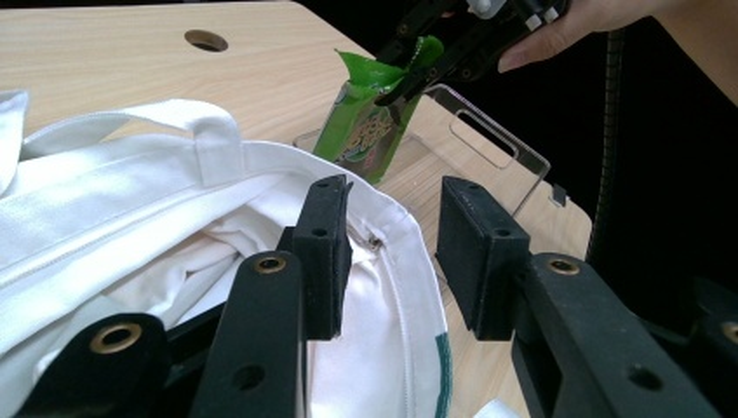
1. Work out how far point (40,145) is from the camera's viewpoint.
A. 132 millimeters
B. 185 millimeters
C. 94 millimeters
B. 185 millimeters
2. From this vantage point, how far off is point (540,296)?
A. 116 millimeters
B. 24 millimeters
C. 69 millimeters
D. 41 millimeters
C. 69 millimeters
3. camera to point (207,178) distance pls
A. 129 millimeters
B. 210 millimeters
B. 210 millimeters
4. What distance is point (237,330) from the camera at?
A. 58 millimeters
B. 90 millimeters
A. 58 millimeters
5. Tell me how far it is between point (40,145) and point (207,178).
A. 78 millimeters
B. 42 millimeters
A. 78 millimeters
6. Estimate how far from the lens point (401,84) is.
A. 257 millimeters
B. 394 millimeters
C. 604 millimeters
A. 257 millimeters
7. what is distance of point (329,260) to the camera
A. 163 millimeters
B. 40 millimeters
C. 80 millimeters
D. 329 millimeters
C. 80 millimeters
8. From point (254,310), how far is point (329,260)? No need to be exact.
22 millimeters.
